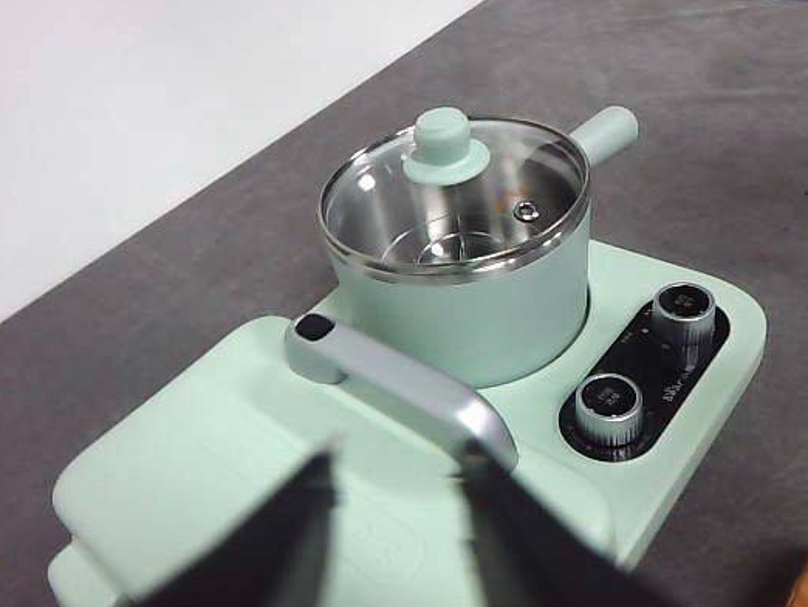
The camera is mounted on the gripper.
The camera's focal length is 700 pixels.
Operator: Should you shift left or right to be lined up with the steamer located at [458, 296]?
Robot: right
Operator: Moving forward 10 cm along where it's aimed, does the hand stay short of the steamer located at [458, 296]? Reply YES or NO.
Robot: YES
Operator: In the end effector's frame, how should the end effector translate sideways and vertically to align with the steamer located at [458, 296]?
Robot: right by 2.9 cm / down by 5.6 cm
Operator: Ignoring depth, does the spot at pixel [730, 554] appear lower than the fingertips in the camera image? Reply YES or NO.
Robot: YES
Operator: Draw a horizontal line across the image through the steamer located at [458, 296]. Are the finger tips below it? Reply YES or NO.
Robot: YES
